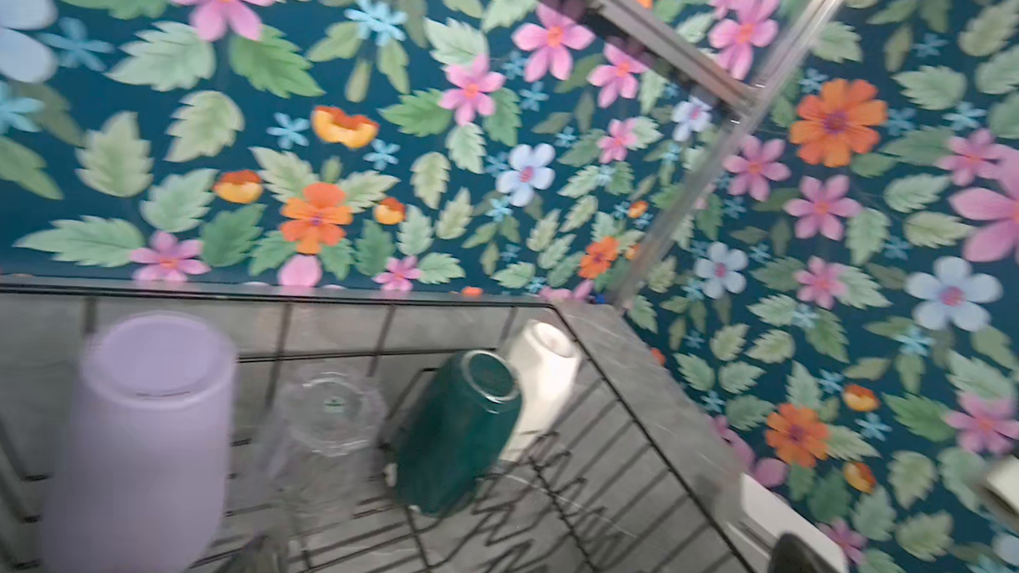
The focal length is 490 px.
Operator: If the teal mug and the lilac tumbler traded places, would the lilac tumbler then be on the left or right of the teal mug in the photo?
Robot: right
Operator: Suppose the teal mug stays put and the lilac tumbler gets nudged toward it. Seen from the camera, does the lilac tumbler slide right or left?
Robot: right
